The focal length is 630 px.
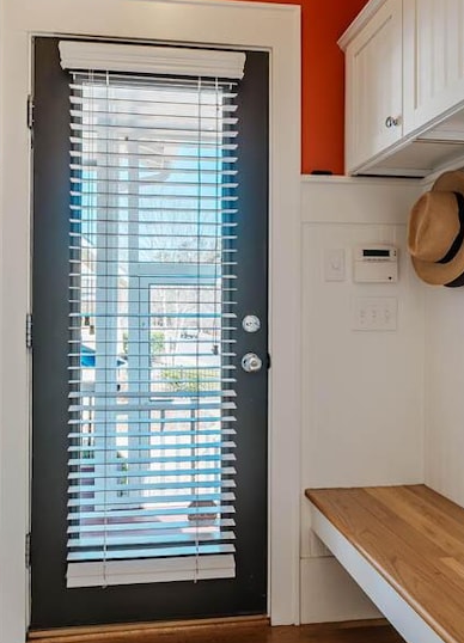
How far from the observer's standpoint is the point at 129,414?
2.28 m

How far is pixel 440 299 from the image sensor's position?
2.40 metres

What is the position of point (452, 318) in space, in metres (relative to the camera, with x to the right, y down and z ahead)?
(0.80, -0.01, 2.32)

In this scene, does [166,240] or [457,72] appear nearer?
[457,72]

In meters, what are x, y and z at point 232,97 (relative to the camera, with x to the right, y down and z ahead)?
(0.00, -0.84, 2.35)

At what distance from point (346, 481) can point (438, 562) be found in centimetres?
68

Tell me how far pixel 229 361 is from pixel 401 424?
733mm

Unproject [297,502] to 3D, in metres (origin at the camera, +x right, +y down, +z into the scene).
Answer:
(0.25, 0.69, 2.42)

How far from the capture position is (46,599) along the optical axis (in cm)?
227

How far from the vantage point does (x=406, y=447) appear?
2.51 metres

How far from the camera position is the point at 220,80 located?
2353 millimetres

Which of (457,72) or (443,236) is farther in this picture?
(443,236)

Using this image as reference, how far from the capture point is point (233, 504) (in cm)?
239

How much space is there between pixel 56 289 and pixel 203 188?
2.15ft

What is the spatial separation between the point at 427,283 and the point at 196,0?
135 cm

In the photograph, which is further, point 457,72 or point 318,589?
point 318,589

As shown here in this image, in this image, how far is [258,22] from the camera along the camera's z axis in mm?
2355

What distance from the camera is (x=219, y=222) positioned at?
2.35 metres

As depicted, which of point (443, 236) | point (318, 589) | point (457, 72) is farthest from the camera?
point (318, 589)

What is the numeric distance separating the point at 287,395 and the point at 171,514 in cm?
62

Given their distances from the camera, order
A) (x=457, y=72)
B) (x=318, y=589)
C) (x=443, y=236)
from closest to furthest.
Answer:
(x=457, y=72) < (x=443, y=236) < (x=318, y=589)

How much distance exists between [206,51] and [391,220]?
3.13 ft

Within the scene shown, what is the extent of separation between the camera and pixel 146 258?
228 cm
